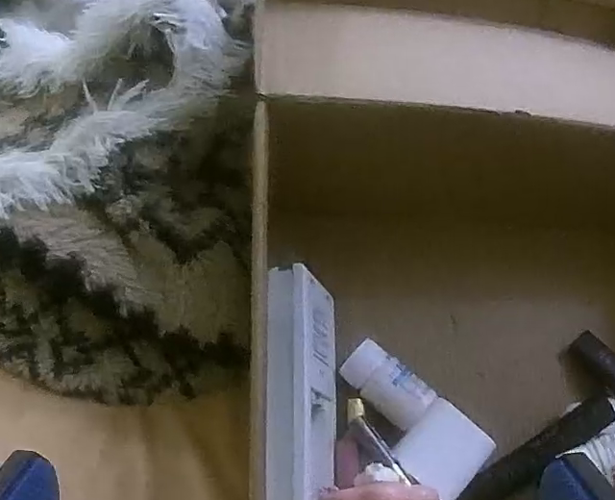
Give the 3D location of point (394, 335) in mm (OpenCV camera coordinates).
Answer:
(48, 46, 321)

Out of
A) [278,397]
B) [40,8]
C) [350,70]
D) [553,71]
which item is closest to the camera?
[278,397]

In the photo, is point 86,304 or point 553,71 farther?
point 553,71

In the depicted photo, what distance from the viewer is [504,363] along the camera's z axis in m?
0.318

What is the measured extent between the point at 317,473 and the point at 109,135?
0.667ft

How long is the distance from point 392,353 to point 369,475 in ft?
0.271

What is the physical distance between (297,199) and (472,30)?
0.171m

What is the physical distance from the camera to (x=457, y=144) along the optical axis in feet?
0.938

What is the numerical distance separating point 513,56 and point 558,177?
84 millimetres

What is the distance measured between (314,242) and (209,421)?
117 millimetres

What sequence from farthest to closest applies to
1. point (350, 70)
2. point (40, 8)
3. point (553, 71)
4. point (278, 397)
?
1. point (40, 8)
2. point (553, 71)
3. point (350, 70)
4. point (278, 397)

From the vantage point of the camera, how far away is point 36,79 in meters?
0.347

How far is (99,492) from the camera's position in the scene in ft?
0.874

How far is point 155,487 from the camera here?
27.1 cm

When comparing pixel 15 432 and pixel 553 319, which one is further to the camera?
pixel 553 319

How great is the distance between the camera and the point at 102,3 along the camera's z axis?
0.308 metres

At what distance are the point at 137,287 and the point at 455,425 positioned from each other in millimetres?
172

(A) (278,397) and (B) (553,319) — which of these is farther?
(B) (553,319)

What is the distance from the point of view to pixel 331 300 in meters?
0.313

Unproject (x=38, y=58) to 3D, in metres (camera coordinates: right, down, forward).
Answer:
(-0.176, -0.129, 0.349)

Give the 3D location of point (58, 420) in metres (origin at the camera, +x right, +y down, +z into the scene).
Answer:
(-0.137, 0.092, 0.294)

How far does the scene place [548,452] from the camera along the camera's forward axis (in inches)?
10.56

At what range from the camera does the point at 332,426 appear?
0.282 m
